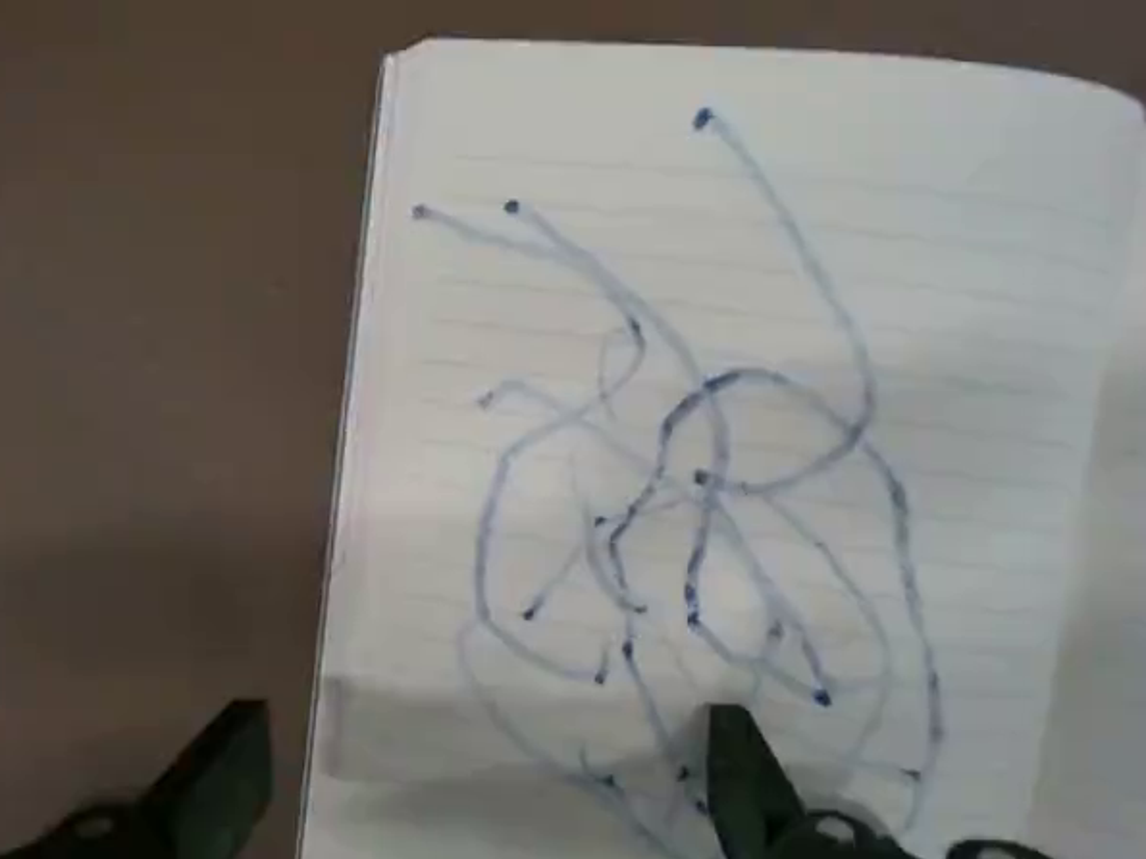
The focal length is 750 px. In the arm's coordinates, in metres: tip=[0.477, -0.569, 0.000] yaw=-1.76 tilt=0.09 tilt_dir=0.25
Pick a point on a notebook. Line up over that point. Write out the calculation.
Notebook: at (746, 345)
Spot straight below the gripper: (493, 715)
Gap right in the image ≈ 0.048 m
Gap up in the image ≈ 0.074 m
Image right, in the arm's axes = (cos(yaw), sin(yaw)) = (cos(-1.76), sin(-1.76)) = (-0.188, -0.982)
Image up, in the arm's axes = (-sin(yaw), cos(yaw)) = (0.982, -0.188)
Move = gap right × image right + gap up × image up = 0.048 × (-0.188, -0.982) + 0.074 × (0.982, -0.188) = (0.064, -0.061) m
Goal = tip + move = (0.477, -0.569) + (0.064, -0.061) = (0.541, -0.630) m
Distance to move = √(0.064² + (-0.061)²) = 0.088 m
Lined up before the move (within 0.02 m)? 0.088 ≥ 0.02, so no
